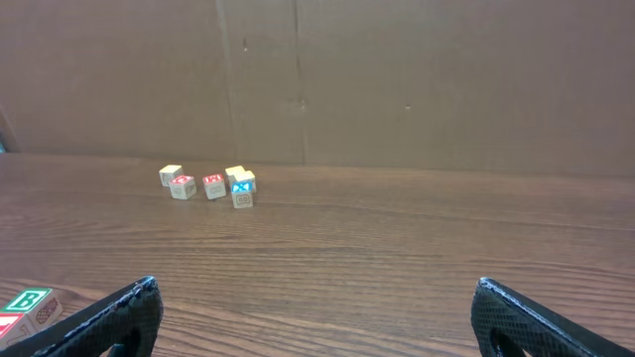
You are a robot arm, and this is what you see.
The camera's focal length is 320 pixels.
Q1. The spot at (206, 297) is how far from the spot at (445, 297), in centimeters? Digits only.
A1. 25.0

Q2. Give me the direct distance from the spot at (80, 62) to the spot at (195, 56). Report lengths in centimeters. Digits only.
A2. 29.0

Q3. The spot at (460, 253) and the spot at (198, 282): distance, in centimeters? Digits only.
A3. 31.2

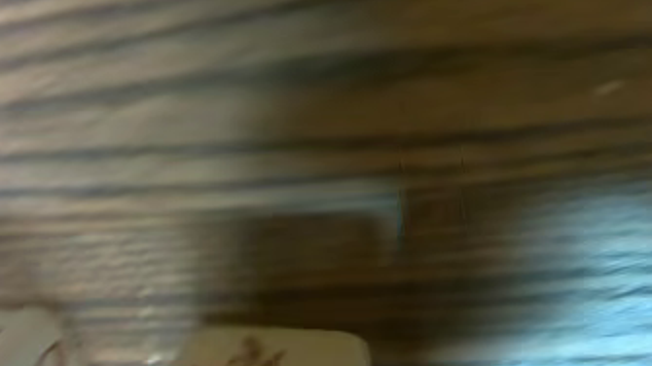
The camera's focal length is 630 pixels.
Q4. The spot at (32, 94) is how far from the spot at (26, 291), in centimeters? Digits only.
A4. 3.9

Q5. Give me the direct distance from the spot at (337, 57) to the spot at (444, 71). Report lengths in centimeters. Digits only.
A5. 1.4

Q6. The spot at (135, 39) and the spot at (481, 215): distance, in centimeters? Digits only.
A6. 5.2

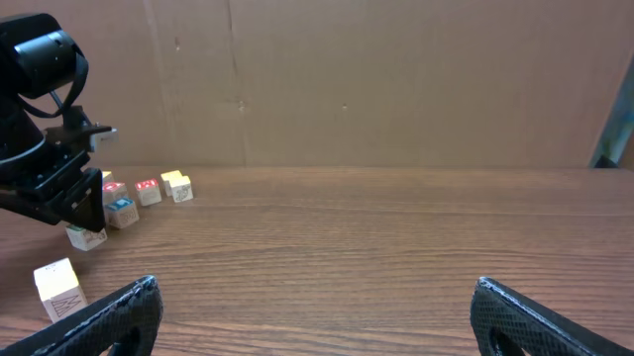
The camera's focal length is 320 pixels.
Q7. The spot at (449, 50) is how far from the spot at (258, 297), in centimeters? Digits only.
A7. 47.4

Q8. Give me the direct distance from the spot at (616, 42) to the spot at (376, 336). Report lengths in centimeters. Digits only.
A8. 58.6

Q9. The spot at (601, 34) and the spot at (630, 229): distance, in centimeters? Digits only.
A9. 30.3

